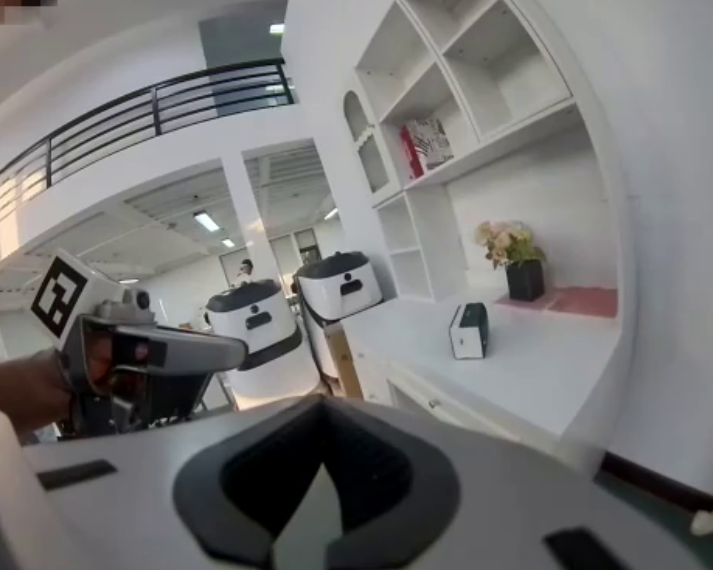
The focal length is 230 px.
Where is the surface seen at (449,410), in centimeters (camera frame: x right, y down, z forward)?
(23.4, 30.6, 52.5)

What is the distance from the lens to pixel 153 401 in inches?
5.65

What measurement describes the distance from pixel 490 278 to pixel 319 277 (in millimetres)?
1022

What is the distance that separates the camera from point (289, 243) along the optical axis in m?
4.60

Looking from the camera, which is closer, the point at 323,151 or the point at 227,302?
the point at 227,302

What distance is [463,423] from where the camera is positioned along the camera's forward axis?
0.49 meters

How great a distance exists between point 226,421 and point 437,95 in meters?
1.15

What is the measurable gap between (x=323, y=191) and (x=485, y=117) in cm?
373.6

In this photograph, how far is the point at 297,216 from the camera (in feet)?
14.19

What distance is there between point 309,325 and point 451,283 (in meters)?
1.09

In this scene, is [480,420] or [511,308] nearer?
[480,420]

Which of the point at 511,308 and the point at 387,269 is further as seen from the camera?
the point at 387,269

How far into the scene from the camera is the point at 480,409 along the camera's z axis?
42.5cm

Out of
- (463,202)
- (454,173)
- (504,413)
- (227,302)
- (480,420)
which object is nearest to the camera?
(504,413)

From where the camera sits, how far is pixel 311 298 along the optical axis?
64.60 inches

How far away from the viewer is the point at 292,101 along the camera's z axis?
2276mm

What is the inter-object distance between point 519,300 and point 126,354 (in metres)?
0.94

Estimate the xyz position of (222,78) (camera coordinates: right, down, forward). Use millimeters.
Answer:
(-1506, -2471, 1959)

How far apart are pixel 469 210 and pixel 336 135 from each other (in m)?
1.38

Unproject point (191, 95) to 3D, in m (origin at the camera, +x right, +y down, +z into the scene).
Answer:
(-1.812, -2.194, 1.843)

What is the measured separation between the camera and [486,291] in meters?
0.96

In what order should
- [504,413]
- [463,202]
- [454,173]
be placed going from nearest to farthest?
[504,413]
[454,173]
[463,202]

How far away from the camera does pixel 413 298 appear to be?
120.1 centimetres
